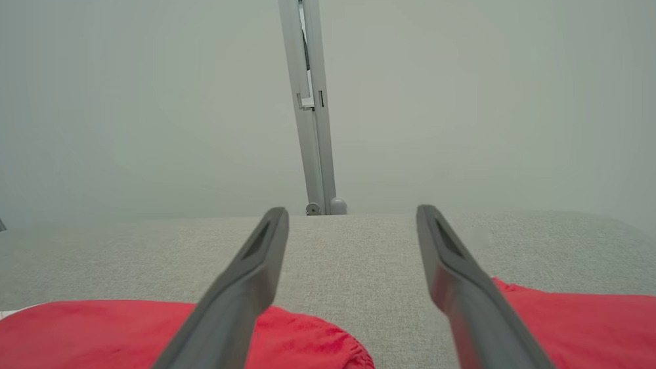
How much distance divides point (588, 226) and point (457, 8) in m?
0.438

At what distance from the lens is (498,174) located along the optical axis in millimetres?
709

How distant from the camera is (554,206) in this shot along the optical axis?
71.7 centimetres

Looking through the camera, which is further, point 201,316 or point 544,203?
point 544,203

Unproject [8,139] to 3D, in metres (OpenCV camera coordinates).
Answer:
(-0.835, -0.118, 0.848)

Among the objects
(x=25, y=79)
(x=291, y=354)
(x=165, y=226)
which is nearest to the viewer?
(x=291, y=354)

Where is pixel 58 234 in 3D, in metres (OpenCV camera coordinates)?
(-0.427, 0.080, 0.515)

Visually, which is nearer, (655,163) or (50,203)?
(655,163)

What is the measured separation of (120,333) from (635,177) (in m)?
0.938

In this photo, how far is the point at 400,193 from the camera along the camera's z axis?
0.765 metres

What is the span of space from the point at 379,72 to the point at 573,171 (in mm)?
476

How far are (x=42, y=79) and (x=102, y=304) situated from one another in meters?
0.736

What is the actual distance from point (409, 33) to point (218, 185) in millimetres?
552

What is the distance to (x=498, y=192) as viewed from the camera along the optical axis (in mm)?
726

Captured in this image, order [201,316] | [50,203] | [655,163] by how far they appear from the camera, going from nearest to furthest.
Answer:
[201,316]
[655,163]
[50,203]

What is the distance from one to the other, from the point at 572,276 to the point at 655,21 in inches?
22.49

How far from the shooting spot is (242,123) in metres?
0.739

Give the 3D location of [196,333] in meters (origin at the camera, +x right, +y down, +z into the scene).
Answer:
(-0.026, 0.030, 0.064)

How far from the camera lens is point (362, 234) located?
42.5cm

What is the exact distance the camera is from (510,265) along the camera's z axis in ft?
1.117

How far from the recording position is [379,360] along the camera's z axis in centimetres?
25.1

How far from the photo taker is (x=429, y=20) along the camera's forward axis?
0.609 m

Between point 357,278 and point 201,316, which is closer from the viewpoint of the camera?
point 201,316
